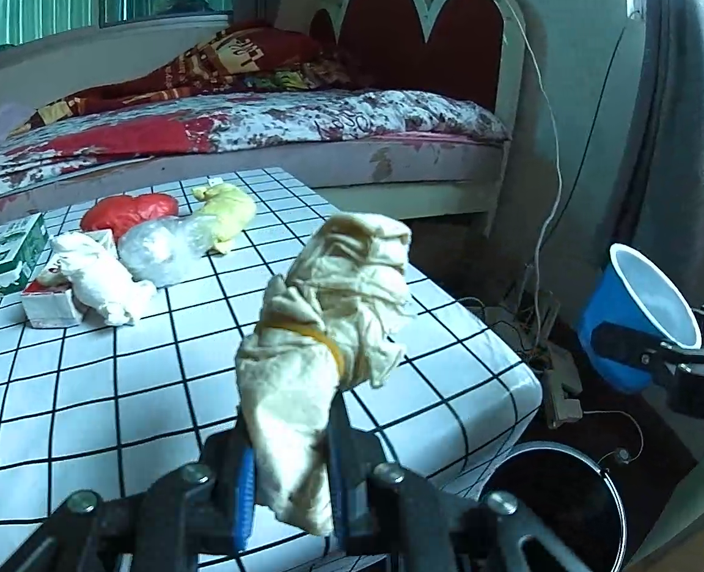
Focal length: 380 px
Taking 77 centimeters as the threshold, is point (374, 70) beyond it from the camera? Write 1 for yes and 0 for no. 1
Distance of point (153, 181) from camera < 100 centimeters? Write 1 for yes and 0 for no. 1
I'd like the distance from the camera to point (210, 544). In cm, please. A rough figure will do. ~6 centimeters
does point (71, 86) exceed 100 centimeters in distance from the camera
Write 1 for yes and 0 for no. 1
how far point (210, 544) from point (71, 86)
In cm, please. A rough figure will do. ~214 centimeters
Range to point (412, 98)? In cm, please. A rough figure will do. ~82 centimeters
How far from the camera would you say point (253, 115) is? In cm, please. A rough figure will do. ~64 centimeters
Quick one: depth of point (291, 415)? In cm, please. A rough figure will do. ~10 centimeters
